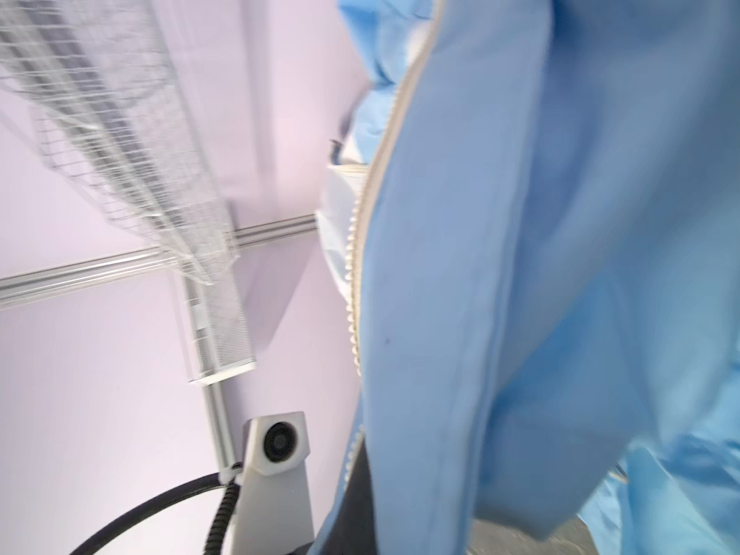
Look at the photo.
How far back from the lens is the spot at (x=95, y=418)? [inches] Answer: 24.4
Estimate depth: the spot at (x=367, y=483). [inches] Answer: 2.9
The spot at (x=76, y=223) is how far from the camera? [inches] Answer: 21.3
